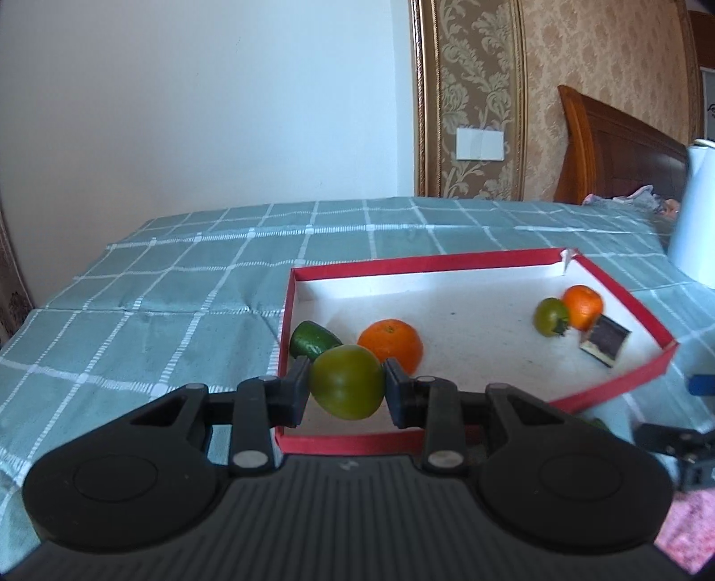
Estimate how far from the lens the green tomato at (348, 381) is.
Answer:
Roughly 12.5 cm from the viewpoint.
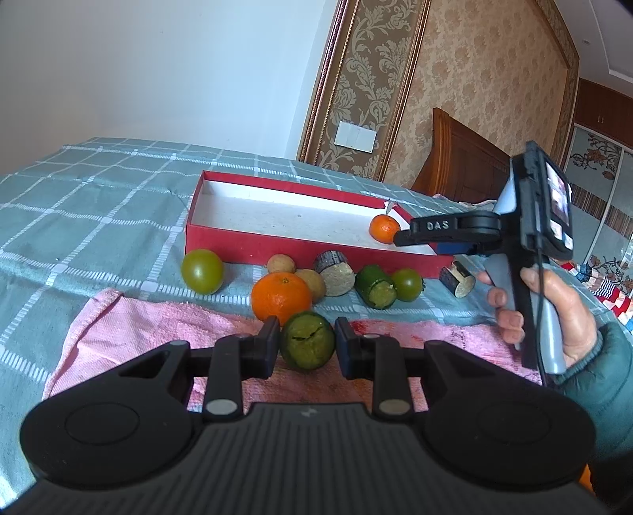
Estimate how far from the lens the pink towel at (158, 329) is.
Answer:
Roughly 16.0 cm from the viewpoint.
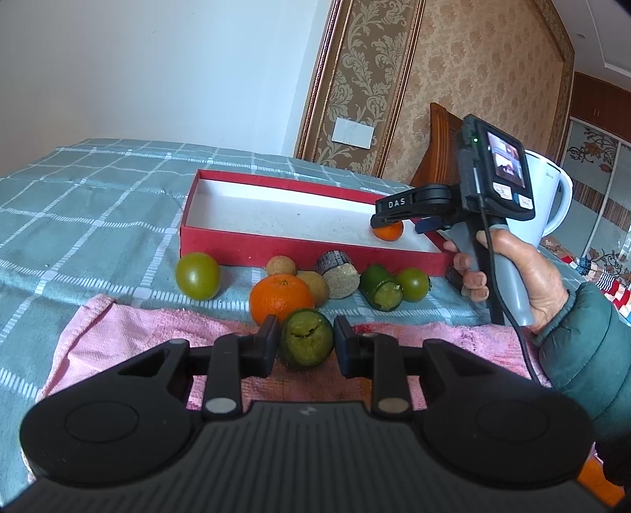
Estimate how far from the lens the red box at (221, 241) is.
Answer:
Roughly 23.8 cm from the viewpoint.
